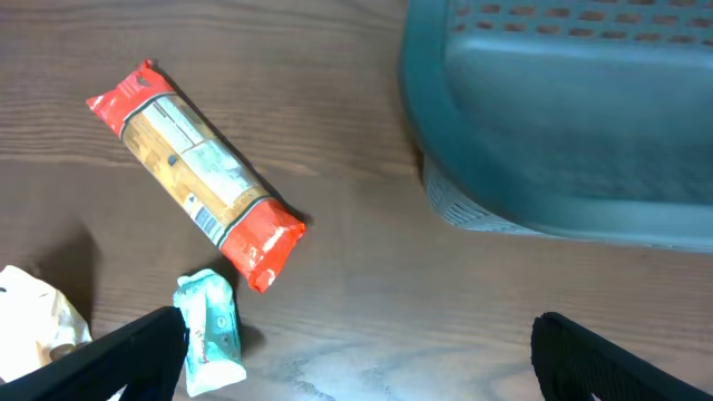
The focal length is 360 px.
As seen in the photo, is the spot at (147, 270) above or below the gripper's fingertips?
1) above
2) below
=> 1
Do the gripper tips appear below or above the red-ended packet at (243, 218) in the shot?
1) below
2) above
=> 1
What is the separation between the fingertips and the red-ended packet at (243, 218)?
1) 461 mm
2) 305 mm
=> 2
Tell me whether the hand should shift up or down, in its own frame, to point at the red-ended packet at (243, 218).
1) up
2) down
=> 2
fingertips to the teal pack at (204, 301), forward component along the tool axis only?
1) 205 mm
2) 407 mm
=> 1
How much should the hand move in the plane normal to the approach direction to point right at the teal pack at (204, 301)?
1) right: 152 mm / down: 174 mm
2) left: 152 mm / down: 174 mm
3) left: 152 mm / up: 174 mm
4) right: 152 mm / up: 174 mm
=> 2
